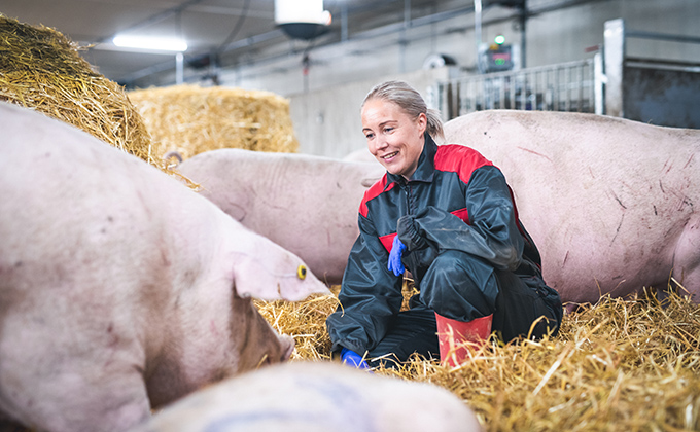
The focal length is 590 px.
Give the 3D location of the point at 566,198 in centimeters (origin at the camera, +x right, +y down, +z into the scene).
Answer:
(104, -9, 282)

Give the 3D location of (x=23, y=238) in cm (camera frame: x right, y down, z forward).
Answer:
(-62, 4, 112)

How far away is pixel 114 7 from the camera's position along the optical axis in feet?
36.3

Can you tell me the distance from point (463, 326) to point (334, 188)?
1717 millimetres

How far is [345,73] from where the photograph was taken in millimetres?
12688

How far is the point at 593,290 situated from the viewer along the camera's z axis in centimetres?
280

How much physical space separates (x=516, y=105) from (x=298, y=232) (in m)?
3.38

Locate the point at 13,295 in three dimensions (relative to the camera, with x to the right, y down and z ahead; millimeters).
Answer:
(-630, 150, 1103)

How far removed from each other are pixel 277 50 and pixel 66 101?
13.0 meters

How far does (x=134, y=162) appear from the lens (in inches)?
55.1

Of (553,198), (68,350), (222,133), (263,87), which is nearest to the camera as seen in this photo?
(68,350)

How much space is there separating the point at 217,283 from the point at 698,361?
1527mm

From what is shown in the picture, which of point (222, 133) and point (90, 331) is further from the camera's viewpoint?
point (222, 133)

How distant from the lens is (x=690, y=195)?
2.70m

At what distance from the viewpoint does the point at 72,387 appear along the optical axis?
113cm

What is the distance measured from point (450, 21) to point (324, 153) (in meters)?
3.20

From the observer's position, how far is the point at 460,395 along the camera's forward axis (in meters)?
1.54

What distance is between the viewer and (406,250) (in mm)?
2068

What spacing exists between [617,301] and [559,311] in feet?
1.78

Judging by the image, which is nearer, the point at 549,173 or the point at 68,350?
the point at 68,350

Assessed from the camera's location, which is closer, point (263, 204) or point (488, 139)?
point (488, 139)

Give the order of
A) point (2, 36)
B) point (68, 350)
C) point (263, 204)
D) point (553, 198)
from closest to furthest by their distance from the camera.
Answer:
1. point (68, 350)
2. point (2, 36)
3. point (553, 198)
4. point (263, 204)

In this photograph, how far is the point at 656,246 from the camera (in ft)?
8.95
